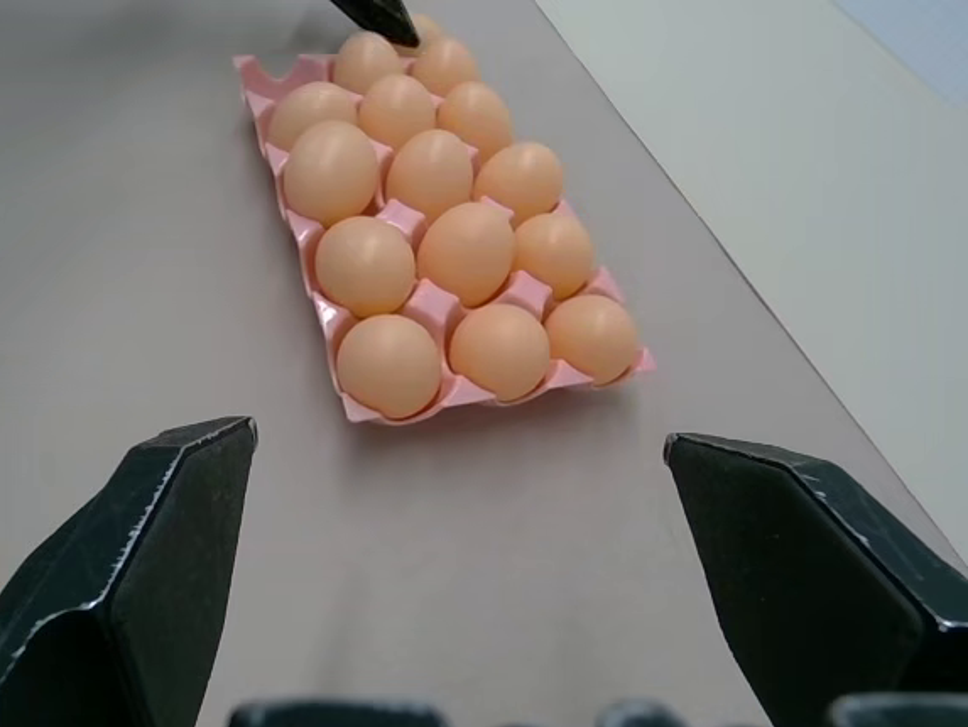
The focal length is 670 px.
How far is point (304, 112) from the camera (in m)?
0.305
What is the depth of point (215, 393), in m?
0.257
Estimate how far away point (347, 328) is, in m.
0.255
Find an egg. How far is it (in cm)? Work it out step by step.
Location: (387, 355)
Edge pixels: (343, 338), (438, 389)
Span in pixels = √((438 − 343)² + (389 − 338)²) = 108 px
Physical span ≈ 3.9 cm
Depth = focal length × physical span / span in pixels = 670 × 3.9 / 108 = 24.2 cm
